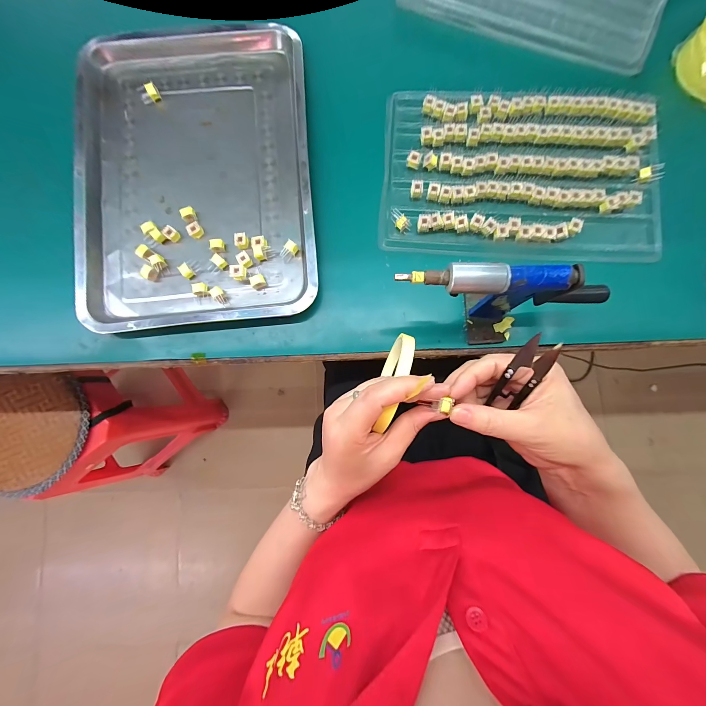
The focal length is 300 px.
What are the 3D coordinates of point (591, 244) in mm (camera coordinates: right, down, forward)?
(280, -127, 350)

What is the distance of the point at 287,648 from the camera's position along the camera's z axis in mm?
181

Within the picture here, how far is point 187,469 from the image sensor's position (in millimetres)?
1077

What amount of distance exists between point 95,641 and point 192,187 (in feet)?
5.379

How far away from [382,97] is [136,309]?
444mm

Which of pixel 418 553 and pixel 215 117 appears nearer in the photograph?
pixel 418 553

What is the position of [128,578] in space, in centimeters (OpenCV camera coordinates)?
(-77.4, 77.5, 102.5)

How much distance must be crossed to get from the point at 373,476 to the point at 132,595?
52.94 inches

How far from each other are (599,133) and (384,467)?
45.7 cm

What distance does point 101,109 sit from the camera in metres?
0.386

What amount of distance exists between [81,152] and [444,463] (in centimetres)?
58.6

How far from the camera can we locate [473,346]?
353 mm

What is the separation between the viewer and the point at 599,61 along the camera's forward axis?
0.375 meters

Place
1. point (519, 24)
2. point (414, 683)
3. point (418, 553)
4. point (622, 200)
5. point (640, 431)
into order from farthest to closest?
point (640, 431)
point (519, 24)
point (622, 200)
point (418, 553)
point (414, 683)

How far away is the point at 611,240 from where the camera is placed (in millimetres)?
350

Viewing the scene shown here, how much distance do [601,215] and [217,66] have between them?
527 millimetres

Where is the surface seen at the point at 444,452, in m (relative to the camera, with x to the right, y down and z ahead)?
(0.125, 0.135, 0.404)

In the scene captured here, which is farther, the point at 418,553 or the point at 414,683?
the point at 418,553

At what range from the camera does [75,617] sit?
107.2cm

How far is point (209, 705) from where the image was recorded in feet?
0.677

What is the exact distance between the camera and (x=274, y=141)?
1.259 ft

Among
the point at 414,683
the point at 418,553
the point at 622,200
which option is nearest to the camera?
the point at 414,683

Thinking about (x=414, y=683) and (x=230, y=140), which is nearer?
(x=414, y=683)
